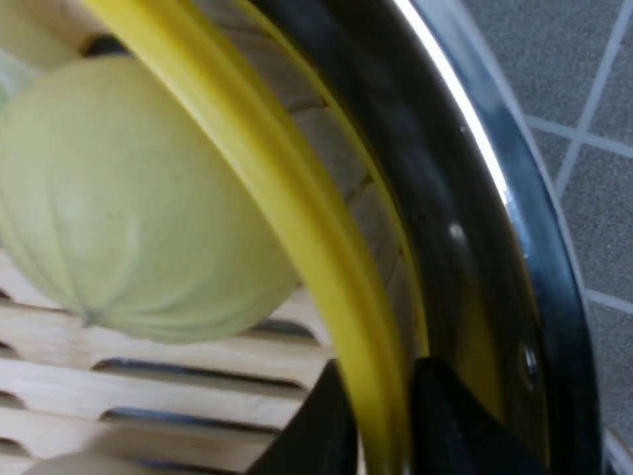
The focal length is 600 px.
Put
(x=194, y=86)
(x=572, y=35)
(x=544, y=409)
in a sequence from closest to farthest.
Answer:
(x=194, y=86) → (x=544, y=409) → (x=572, y=35)

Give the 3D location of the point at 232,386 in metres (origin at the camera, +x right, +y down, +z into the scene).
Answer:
(-0.023, 0.040, 0.164)

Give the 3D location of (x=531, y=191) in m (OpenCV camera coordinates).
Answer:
(0.034, -0.007, 0.093)

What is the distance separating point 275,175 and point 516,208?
4.1 centimetres

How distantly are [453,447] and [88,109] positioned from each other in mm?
77

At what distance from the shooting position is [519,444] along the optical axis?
3.08 inches

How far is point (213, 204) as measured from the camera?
0.332 feet

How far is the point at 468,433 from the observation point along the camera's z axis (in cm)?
8.2

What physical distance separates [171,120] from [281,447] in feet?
0.177

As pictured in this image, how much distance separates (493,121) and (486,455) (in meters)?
0.049

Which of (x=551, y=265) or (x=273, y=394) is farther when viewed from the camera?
(x=273, y=394)

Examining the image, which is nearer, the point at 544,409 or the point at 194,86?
the point at 194,86

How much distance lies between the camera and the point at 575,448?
98 mm

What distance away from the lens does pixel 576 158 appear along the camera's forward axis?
0.496 ft

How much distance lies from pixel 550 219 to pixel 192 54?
2.30 inches

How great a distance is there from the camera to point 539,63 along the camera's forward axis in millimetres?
150

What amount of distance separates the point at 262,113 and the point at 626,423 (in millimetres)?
140

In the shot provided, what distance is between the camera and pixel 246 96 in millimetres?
76

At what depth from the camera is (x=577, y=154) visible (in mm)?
151

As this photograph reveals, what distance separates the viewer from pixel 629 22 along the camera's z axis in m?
0.142

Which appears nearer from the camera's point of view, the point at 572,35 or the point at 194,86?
the point at 194,86

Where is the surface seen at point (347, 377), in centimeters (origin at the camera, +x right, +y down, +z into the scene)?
(0.4, 2.0, 8.6)

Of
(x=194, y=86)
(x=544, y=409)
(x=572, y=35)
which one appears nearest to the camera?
(x=194, y=86)
